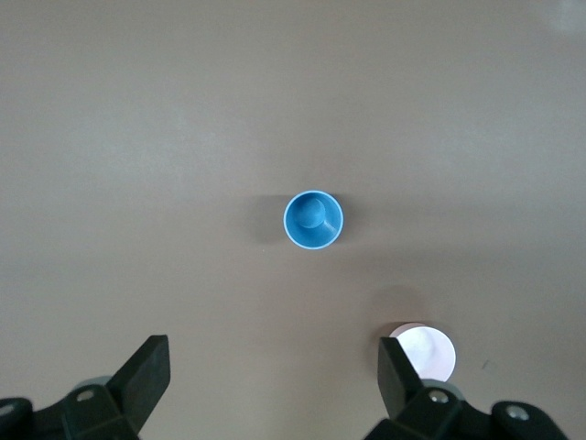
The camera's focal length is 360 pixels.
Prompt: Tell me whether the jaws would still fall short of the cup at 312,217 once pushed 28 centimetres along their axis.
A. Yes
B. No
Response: A.

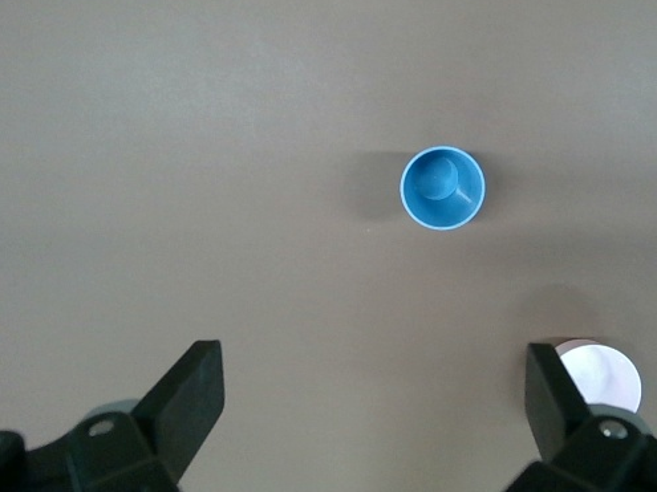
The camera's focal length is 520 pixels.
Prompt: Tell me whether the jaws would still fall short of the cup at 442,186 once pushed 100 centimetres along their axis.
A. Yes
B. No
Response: B.

